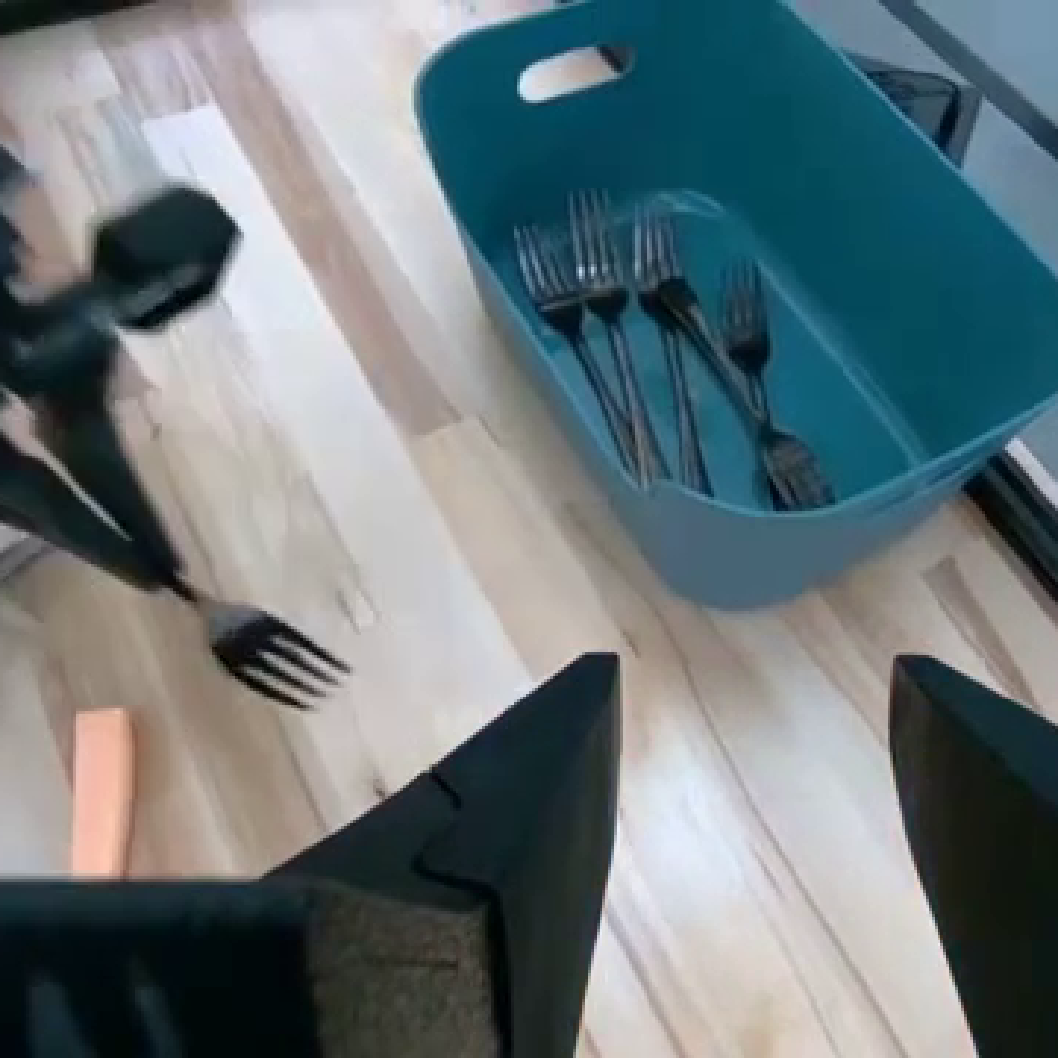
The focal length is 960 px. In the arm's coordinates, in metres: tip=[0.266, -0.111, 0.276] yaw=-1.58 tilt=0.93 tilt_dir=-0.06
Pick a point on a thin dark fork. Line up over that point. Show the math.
Thin dark fork: at (553, 292)
Where the gripper would land: (646, 995)
Offset right in the image ≈ -0.054 m
Offset up in the image ≈ 0.320 m
Image right, in the arm's axes = (cos(yaw), sin(yaw)) = (cos(-1.58), sin(-1.58)) = (-0.009, -1.000)
Image up, in the arm's axes = (-sin(yaw), cos(yaw)) = (1.000, -0.009)
Move = offset right * image right + offset up * image up = -0.054 * (-0.009, -1.000) + 0.320 * (1.000, -0.009) = (0.320, 0.051) m
New position = tip + move = (0.266, -0.111) + (0.320, 0.051) = (0.586, -0.060) m
Length of the move = sqrt(0.320^2 + 0.051^2) = 0.324 m
Lined up before moving (within 0.02 m)? 0.324 >= 0.02, so no
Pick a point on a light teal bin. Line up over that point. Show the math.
Light teal bin: at (745, 130)
Where the gripper would land: (646, 995)
Offset right in the image ≈ 0.039 m
Offset up in the image ≈ 0.389 m
Image right, in the arm's axes = (cos(yaw), sin(yaw)) = (cos(-1.58), sin(-1.58)) = (-0.009, -1.000)
Image up, in the arm's axes = (-sin(yaw), cos(yaw)) = (1.000, -0.009)
Move = offset right * image right + offset up * image up = 0.039 * (-0.009, -1.000) + 0.389 * (1.000, -0.009) = (0.389, -0.043) m
New position = tip + move = (0.266, -0.111) + (0.389, -0.043) = (0.655, -0.154) m
Length of the move = sqrt(0.389^2 + (-0.043)^2) = 0.391 m
Lined up before moving (within 0.02 m)? 0.391 >= 0.02, so no
